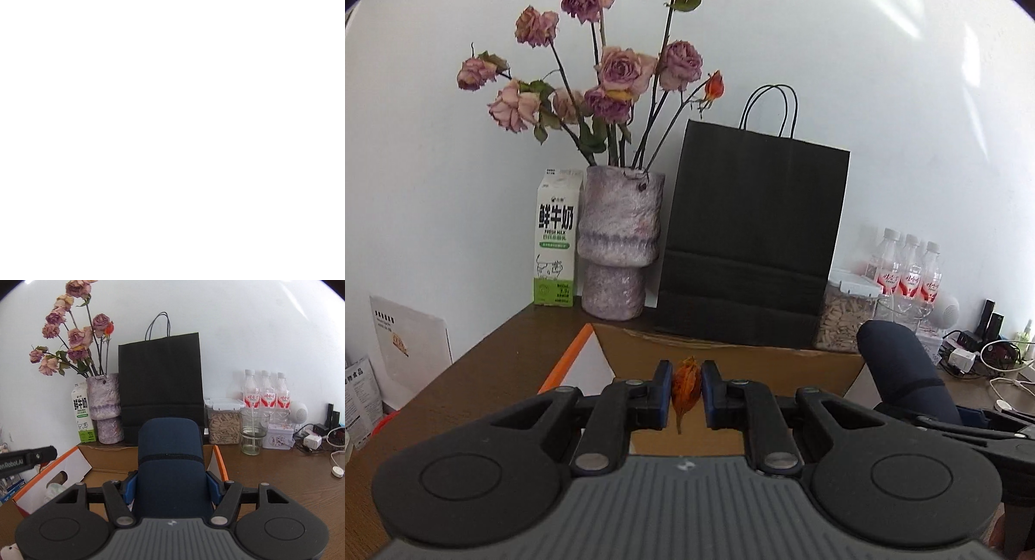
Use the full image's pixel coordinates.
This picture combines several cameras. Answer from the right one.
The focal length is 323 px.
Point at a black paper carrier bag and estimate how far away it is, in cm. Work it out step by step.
Position in the image: (755, 241)
Edge pixels: (668, 224), (833, 253)
Apparent span = √((833 − 668)² + (253 − 224)²) = 168 px
True span ≈ 25.6 cm
Depth = focal length × true span ÷ apparent span = 323 × 25.6 ÷ 168 = 49.2 cm
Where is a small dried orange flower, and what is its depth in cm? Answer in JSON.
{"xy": [686, 384], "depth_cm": 12.9}
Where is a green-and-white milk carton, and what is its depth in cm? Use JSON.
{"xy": [556, 241], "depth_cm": 50.5}
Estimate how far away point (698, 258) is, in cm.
48.5
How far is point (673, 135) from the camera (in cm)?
52.2
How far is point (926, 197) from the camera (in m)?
0.530
